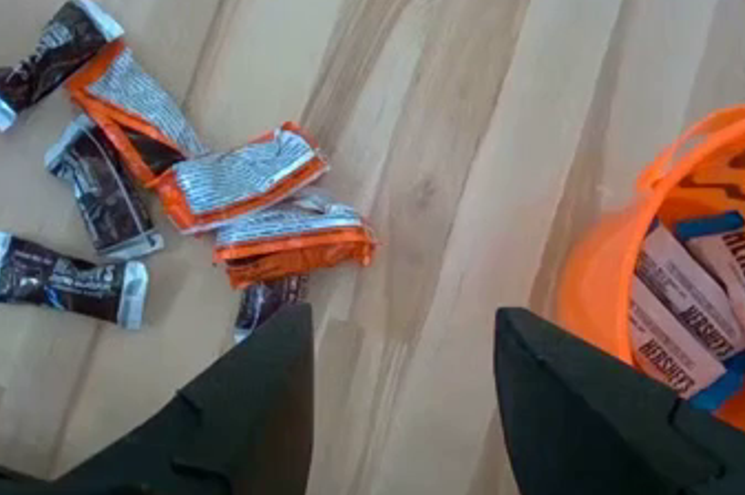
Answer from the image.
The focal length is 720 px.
From the wrist camera view, how far is the orange basket at pixel (622, 286) from the fingertips?
a. 0.09 metres
b. 0.14 metres
c. 0.04 metres
d. 0.06 metres
b

